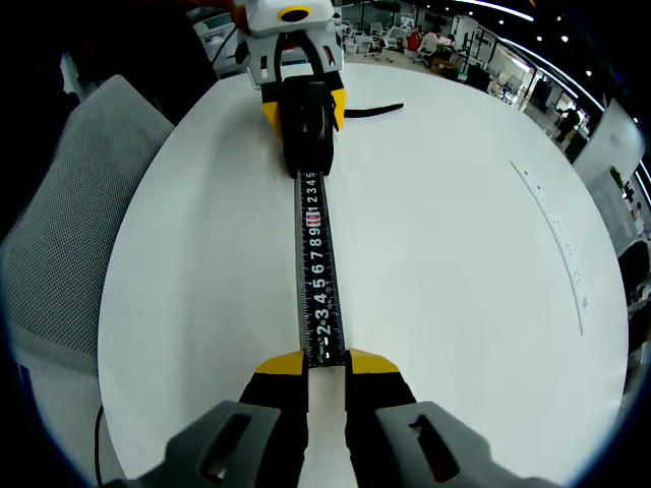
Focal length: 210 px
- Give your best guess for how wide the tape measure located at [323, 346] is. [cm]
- About 2.1 cm across.
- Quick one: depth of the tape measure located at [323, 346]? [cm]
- About 11.1 cm from the camera.
